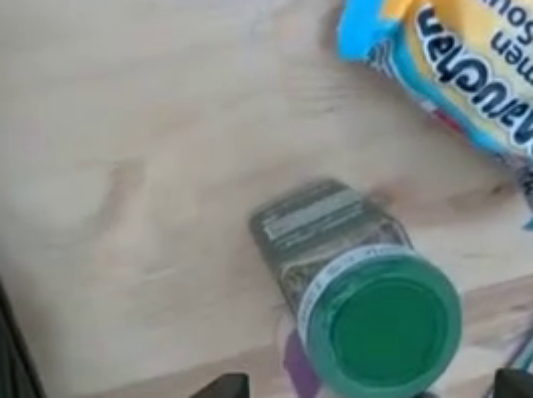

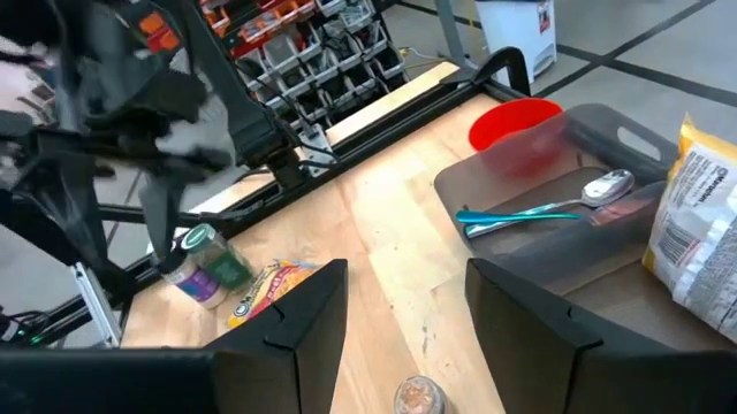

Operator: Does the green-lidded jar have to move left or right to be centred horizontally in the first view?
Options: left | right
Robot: left
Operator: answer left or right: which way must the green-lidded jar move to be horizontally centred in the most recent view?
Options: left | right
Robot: right
